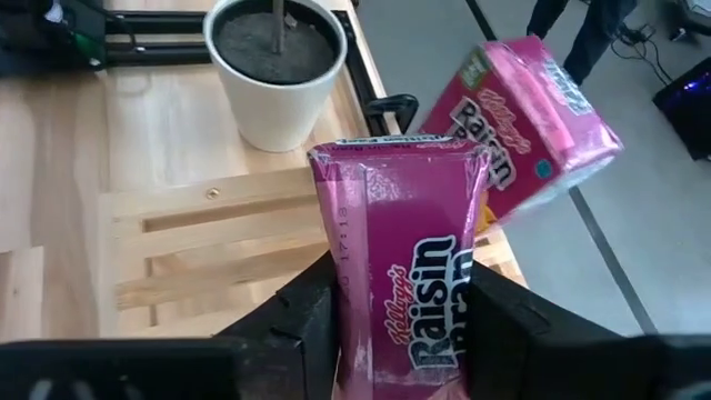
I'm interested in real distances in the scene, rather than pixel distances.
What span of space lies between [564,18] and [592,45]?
92.7 centimetres

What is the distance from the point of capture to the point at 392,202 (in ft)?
0.253

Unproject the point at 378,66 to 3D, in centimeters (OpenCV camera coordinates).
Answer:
(7.5, -63.9, 170.3)

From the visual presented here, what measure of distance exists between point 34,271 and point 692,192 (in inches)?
100.24

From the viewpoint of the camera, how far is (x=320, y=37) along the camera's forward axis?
37.7cm

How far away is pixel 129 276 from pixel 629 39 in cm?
306.4

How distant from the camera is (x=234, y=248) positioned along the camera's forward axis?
21.8 cm

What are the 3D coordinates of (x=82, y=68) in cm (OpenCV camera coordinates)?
(-32.0, -15.2, 40.8)

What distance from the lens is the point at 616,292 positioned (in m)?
1.487

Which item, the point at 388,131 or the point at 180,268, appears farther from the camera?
the point at 388,131

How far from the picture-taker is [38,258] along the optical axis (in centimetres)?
33.5

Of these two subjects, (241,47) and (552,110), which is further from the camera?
(241,47)

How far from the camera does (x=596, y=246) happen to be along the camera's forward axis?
5.131 ft

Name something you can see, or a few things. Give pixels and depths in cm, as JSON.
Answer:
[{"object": "pink cereal box", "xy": [396, 256], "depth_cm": 7.9}]

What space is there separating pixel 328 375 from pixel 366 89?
1.545 feet

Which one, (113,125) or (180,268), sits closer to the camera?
(180,268)

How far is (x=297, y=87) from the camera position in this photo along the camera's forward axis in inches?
12.51

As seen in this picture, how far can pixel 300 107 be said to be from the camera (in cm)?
34.9
